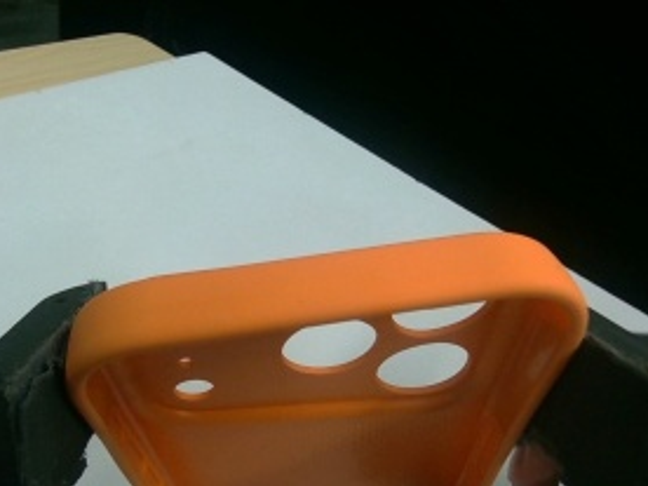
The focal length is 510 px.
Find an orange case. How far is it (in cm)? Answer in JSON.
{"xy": [304, 463], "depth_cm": 10.6}
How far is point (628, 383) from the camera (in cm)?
7.0
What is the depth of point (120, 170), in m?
0.33
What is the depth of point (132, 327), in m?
0.07
